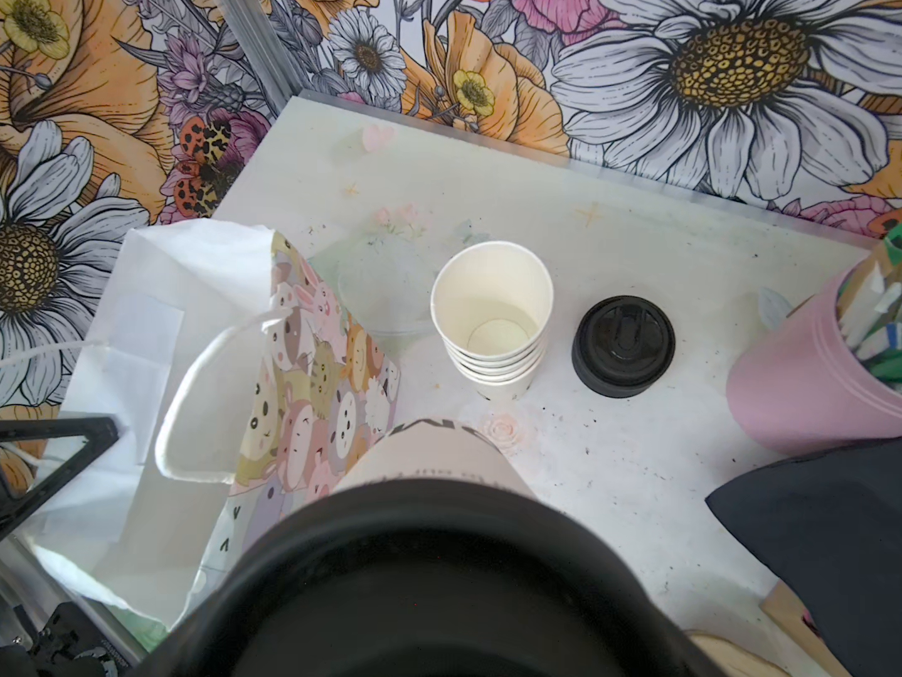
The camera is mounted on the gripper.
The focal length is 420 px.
If someone wants the gripper to touch the black domed lid at pixel column 623, row 346, which way, right or left, should they move it in the camera's view? Format: JSON
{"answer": "right"}
A crop window is centered on the black domed lid at pixel column 623, row 346. To re-center it on the pink straw cup at pixel column 808, row 401, which way should it slide, left or right? Format: JSON
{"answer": "right"}
To put the bag at pixel column 259, row 412 dead centre, is aiming the camera a bit more to the right the correct fix? Format: JSON
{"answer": "no"}
